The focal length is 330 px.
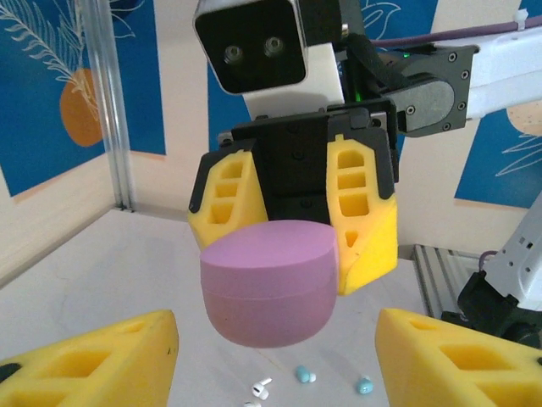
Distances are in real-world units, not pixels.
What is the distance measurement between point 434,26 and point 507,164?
0.975 ft

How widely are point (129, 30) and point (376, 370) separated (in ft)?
2.565

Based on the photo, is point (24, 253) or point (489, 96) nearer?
point (489, 96)

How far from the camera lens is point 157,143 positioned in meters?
0.799

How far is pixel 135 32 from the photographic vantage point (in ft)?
2.279

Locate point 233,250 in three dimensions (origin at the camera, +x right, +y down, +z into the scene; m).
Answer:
(-0.011, 0.015, 0.099)

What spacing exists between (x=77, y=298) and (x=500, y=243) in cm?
83.3

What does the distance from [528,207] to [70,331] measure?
853 mm

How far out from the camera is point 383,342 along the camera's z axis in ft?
0.282

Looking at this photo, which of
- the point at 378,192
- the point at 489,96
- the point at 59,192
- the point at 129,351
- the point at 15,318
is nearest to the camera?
the point at 129,351

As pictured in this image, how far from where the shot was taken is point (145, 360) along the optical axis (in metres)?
0.072

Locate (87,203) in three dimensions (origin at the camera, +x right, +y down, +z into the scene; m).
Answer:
(-0.427, 0.005, 0.766)

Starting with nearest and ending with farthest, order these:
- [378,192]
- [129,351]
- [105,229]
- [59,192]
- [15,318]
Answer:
[129,351]
[378,192]
[15,318]
[59,192]
[105,229]

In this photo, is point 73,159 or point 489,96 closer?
point 489,96

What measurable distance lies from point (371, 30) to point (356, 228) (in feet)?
1.963

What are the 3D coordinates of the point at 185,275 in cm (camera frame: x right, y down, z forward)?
(-15.9, 13.7, 61.3)

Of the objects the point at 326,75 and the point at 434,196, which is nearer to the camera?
the point at 326,75

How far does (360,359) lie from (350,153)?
16.76 inches

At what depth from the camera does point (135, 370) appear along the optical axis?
2.66 inches

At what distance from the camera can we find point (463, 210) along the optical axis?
695 mm

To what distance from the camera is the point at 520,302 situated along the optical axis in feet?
1.202

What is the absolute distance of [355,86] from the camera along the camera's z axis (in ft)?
0.781

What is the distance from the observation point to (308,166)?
0.176 metres
